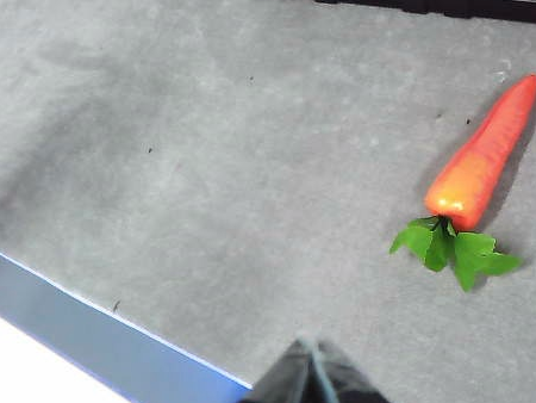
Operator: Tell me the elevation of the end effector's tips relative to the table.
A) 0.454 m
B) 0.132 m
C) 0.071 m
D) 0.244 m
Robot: D
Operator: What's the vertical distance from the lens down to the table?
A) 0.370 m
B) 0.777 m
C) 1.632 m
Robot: A
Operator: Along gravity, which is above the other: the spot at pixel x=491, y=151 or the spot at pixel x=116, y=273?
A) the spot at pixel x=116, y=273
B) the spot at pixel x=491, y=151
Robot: B
